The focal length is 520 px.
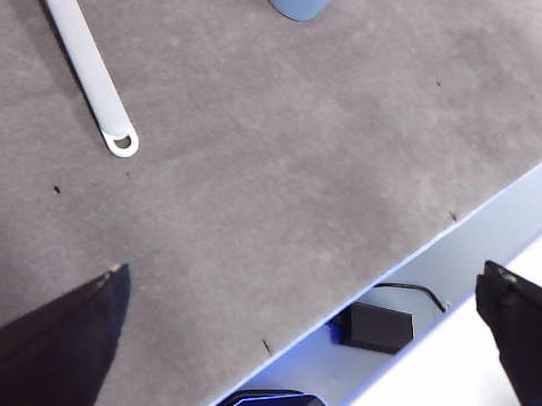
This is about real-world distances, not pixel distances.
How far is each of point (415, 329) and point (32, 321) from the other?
65mm

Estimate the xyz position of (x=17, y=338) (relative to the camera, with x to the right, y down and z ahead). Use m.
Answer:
(-0.038, 0.020, 0.082)

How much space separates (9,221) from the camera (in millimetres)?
304

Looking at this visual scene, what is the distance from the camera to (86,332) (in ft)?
0.320

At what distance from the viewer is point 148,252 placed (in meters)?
0.328

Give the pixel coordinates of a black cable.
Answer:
(434, 299)

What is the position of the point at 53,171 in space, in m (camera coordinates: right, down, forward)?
(-0.132, -0.020, 0.327)

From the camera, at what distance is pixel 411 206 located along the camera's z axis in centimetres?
44.1

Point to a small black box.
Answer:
(377,325)

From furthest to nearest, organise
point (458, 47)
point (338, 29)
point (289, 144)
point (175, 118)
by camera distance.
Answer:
point (458, 47) → point (338, 29) → point (289, 144) → point (175, 118)

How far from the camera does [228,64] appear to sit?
0.427 metres

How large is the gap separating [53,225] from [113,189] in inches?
1.65

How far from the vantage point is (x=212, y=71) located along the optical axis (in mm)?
417

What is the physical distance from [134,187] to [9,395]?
29.3 cm

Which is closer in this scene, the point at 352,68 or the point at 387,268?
the point at 387,268

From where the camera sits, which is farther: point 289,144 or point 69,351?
point 289,144

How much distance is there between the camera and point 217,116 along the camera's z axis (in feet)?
1.305

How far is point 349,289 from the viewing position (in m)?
0.377

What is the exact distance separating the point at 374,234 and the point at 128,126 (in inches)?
7.96
